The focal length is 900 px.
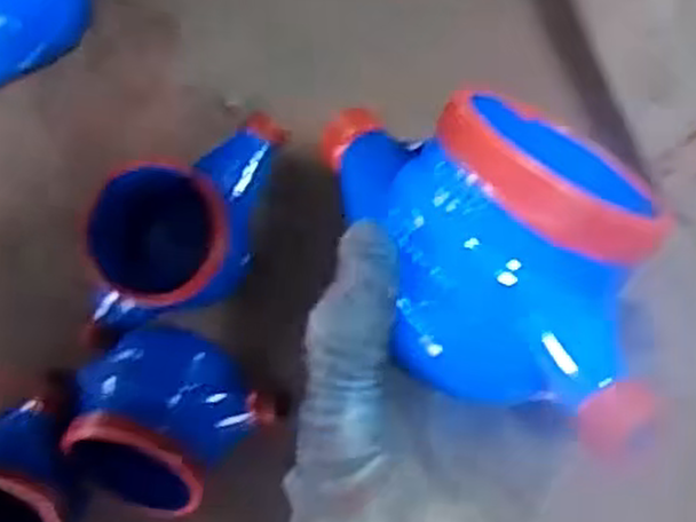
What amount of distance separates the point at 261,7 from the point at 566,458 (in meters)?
0.33

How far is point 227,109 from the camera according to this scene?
557 mm

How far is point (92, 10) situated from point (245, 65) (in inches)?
3.86

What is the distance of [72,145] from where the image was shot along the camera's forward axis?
54.2 centimetres

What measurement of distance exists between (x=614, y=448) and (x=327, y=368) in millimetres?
344

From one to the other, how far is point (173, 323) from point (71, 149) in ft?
0.41

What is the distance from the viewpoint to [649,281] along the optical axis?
0.56 m

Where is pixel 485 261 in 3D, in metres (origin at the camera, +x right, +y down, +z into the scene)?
(0.040, 0.000, 0.264)

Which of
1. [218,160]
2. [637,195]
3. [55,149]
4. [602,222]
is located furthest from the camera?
[55,149]

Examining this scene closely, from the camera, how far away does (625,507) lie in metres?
0.55

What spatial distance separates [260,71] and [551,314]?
0.34 m

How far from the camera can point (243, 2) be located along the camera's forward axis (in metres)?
0.56

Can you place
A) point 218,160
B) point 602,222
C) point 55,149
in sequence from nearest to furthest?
point 602,222 < point 218,160 < point 55,149

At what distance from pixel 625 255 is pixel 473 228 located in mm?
48

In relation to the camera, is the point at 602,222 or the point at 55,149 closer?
the point at 602,222

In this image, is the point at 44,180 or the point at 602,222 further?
the point at 44,180

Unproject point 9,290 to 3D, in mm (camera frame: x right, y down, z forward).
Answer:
(-201, 17, 539)

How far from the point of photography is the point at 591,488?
0.55 meters

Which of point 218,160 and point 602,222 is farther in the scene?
point 218,160

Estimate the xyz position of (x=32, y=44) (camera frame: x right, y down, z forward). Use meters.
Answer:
(-0.183, -0.126, 0.523)

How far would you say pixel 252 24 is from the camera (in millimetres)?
558

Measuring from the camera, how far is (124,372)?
19.46 inches

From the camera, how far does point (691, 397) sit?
556 mm
